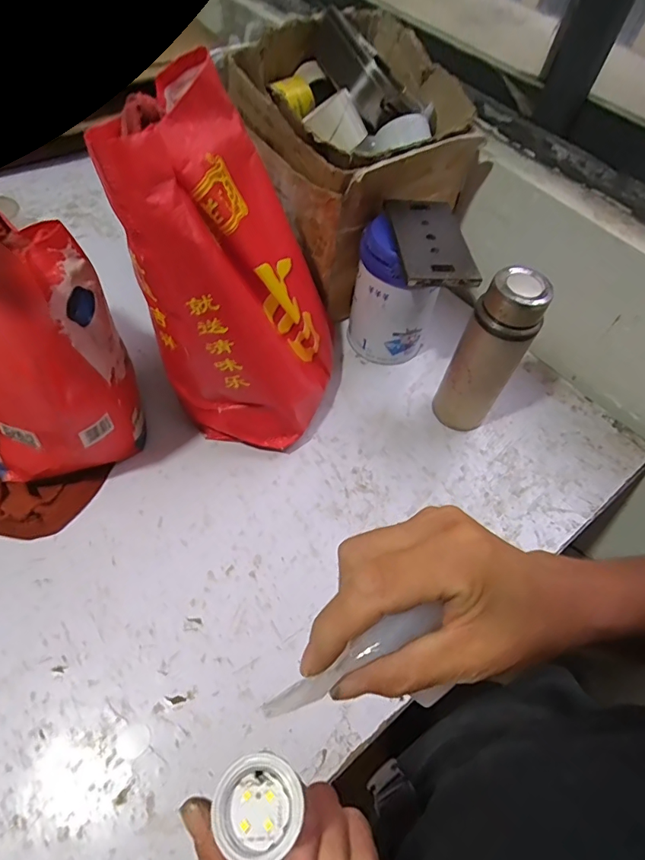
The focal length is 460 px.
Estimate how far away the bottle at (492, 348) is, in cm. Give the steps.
Edges: (536, 270), (441, 423)
True size ≈ 23.8 cm
Apparent size = √((536 - 441)² + (423 - 270)²) = 180 px
Distance = focal length × true size / apparent size = 460 × 23.8 / 180 = 60.8 cm
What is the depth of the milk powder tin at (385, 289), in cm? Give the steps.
Edges: (387, 216), (366, 361)
True size ≈ 22.0 cm
Apparent size = √((387 - 366)² + (361 - 216)²) = 147 px
Distance = focal length × true size / apparent size = 460 × 22.0 / 147 = 68.8 cm
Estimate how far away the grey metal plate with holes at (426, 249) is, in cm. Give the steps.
Edges: (384, 205), (480, 283)
True size ≈ 16.2 cm
Apparent size = √((480 - 384)² + (283 - 205)²) = 124 px
Distance = focal length × true size / apparent size = 460 × 16.2 / 124 = 60.1 cm
